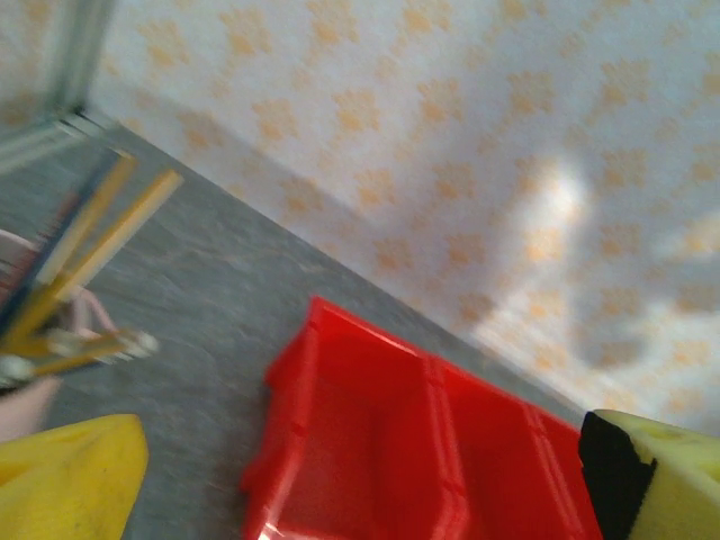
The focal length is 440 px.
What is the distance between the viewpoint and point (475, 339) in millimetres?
639

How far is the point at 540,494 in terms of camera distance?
362 millimetres

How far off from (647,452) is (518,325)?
0.59 meters

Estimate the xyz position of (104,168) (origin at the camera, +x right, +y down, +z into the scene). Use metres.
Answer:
(-0.105, -0.043, 0.184)

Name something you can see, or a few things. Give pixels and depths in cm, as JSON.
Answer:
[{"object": "bins", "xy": [371, 451], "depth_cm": 37.6}]

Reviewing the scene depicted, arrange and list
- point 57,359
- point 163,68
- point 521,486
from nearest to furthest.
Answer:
1. point 57,359
2. point 521,486
3. point 163,68

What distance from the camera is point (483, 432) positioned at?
17.20 inches

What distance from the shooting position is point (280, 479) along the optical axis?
244 millimetres

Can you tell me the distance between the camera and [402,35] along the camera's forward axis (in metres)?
0.46

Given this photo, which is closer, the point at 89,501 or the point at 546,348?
the point at 89,501

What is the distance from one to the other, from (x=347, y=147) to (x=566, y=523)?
423 millimetres

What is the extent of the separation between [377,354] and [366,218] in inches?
9.09

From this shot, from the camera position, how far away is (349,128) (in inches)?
20.12

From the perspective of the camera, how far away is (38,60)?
1.478ft

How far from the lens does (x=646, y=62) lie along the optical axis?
0.45m

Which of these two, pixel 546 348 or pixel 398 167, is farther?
pixel 546 348

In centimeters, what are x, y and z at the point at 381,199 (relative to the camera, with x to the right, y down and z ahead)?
(3.4, -8.9, 55.2)

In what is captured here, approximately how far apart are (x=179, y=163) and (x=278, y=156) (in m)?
0.12
